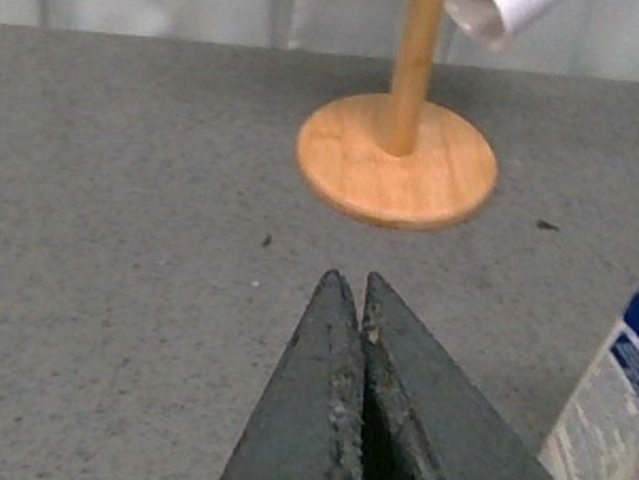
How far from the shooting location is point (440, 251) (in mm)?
507

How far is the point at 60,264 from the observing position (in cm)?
46.3

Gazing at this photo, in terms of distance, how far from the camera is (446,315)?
18.51 inches

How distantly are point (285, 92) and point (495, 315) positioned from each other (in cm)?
23.5

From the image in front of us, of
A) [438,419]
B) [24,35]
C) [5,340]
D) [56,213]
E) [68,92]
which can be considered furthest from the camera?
[24,35]

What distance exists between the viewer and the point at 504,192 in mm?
555

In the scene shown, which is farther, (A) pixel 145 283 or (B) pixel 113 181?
(B) pixel 113 181

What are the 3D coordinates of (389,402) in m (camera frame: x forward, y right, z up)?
(0.079, 0.006, -0.014)

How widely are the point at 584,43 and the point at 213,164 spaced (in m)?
0.32

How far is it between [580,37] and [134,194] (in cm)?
37.0

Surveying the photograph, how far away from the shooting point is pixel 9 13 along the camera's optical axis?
0.64 metres

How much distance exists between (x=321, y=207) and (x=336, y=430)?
1.477 ft

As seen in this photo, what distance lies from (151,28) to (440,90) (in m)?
0.23

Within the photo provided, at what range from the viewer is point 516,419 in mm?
426

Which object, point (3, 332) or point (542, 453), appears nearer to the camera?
point (542, 453)

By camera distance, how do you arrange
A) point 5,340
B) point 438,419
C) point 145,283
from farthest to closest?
point 145,283
point 5,340
point 438,419

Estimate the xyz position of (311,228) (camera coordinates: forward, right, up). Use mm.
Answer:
(509, -6, 8)

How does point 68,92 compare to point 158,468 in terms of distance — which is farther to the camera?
point 68,92

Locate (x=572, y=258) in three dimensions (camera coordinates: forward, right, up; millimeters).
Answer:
(516, 149, -9)

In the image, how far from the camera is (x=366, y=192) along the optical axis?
0.52 meters

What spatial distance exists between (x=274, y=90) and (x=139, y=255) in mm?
196

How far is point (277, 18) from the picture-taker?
0.65m

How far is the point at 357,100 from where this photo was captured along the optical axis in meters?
0.59
